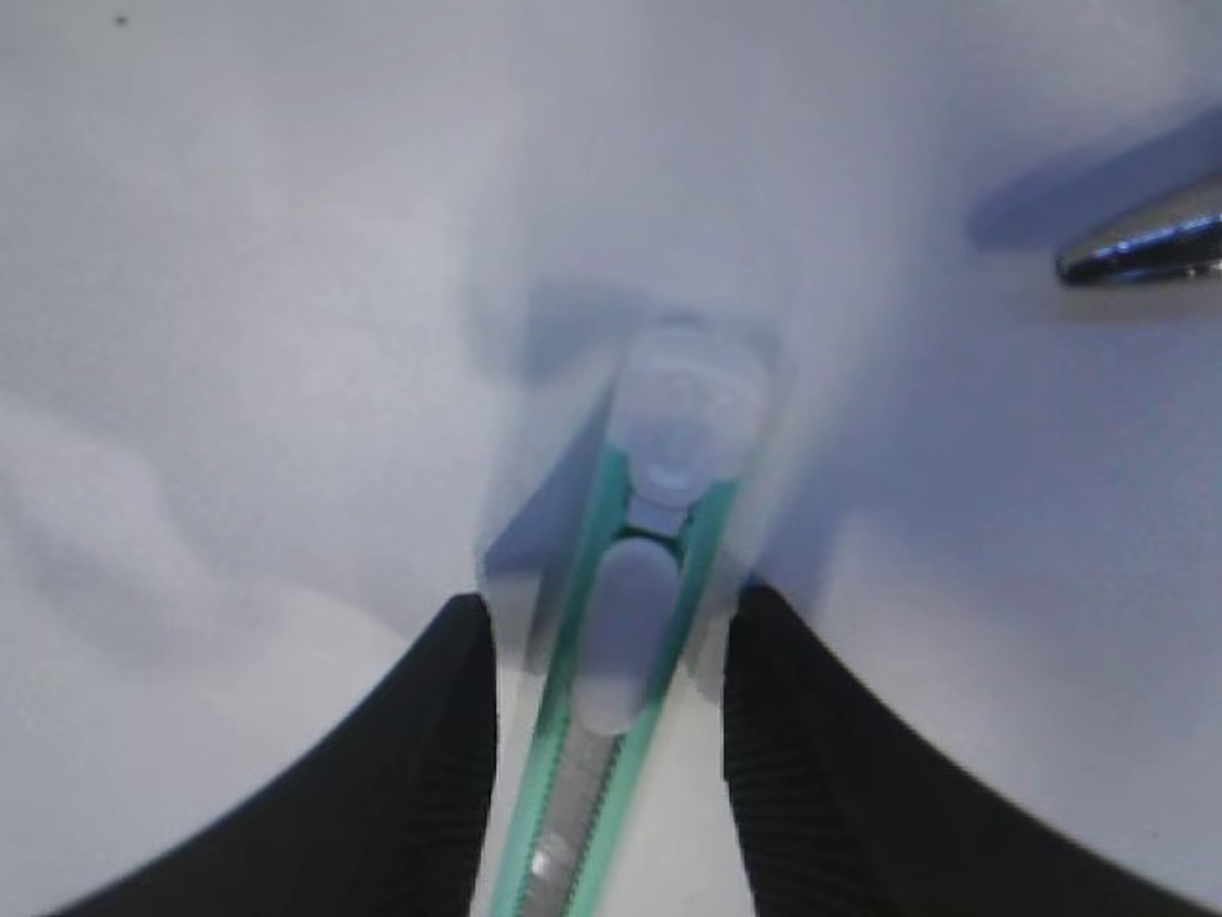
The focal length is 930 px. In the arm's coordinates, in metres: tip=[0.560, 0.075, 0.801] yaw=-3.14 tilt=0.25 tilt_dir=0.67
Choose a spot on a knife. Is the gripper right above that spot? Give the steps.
Knife: at (640, 574)
Spot straight below the gripper: (605, 618)
Error right in the image ≈ 0.005 m
Error up in the image ≈ 0.015 m
Image right, in the arm's axes = (cos(yaw), sin(yaw)) = (cos(-3.14), sin(-3.14)) = (-1.000, -0.002)
Image up, in the arm's axes = (-sin(yaw), cos(yaw)) = (0.002, -1.000)
Move = error right · image right + error up · image up = 0.005 · (-1.000, -0.002) + 0.015 · (0.002, -1.000) = (-0.005, -0.015) m
Target = tip + move = (0.560, 0.075) + (-0.005, -0.015) = (0.555, 0.060) m
Length of the move = √((-0.005)² + (-0.015)²) = 0.016 m
Lined up (within 0.02 m)? 0.016 < 0.02, so yes
